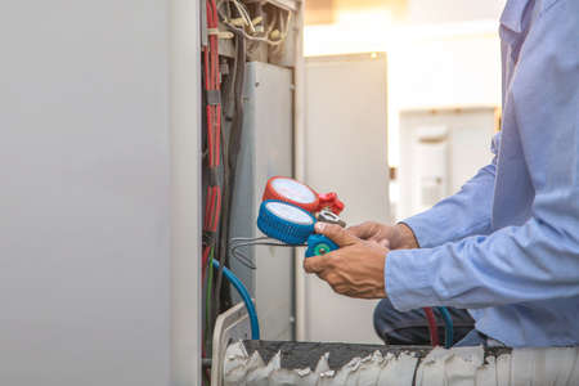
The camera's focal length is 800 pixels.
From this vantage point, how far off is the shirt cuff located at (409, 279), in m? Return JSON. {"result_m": 1.30}
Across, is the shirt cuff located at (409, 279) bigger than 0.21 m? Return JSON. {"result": false}
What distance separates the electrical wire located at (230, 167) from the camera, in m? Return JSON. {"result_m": 1.78}
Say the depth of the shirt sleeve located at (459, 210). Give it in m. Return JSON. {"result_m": 1.68}
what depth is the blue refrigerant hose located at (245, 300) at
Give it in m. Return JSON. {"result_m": 1.61}
